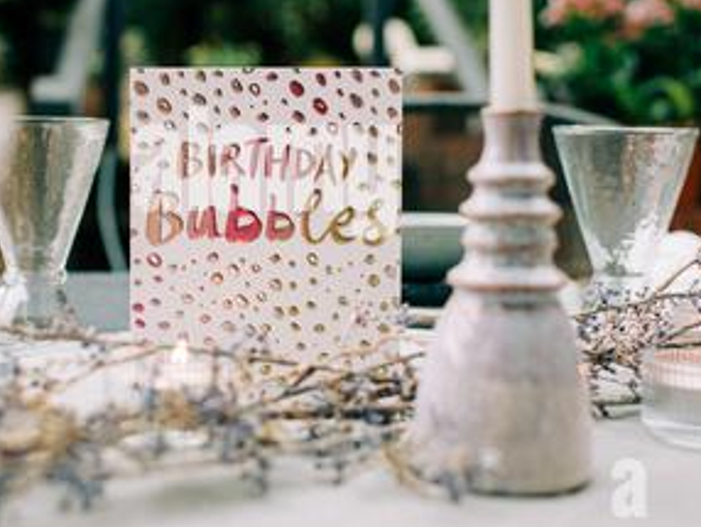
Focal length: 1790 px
How far is the white wooden candlestick holder at (506,337) to the spot at (479,292), in m?
Answer: 0.026 m
Check whether the white wooden candlestick holder at (506,337) lies at a greater depth than the birthday card at (265,207). (Y/N)
Answer: N
what is distance between the birthday card at (265,207) and the spot at (187,153)
(in m)
Answer: 0.057 m
